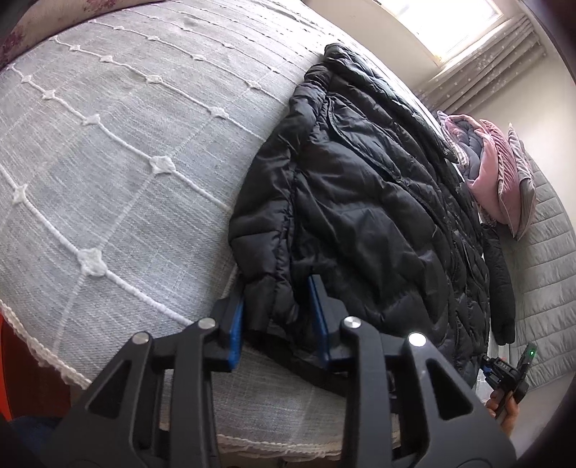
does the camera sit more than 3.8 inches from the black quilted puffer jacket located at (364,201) Yes.
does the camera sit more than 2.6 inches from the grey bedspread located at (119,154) Yes.
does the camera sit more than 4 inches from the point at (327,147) Yes.
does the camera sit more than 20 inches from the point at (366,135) No.
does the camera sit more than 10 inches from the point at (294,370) No.
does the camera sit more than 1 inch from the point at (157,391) Yes.
